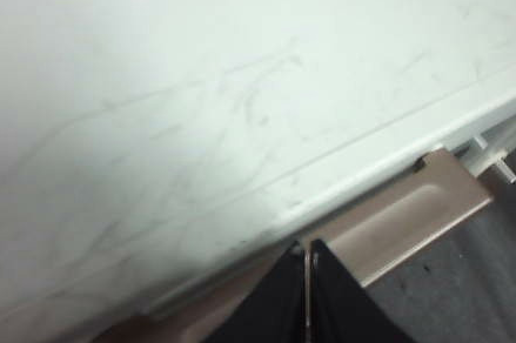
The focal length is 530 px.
### Which side would I find the handle at <417, 210> on relative to my fingers, left or right?
right

### What's the range from the camera to the handle at <417, 210>? Answer in centimetres.
18.1

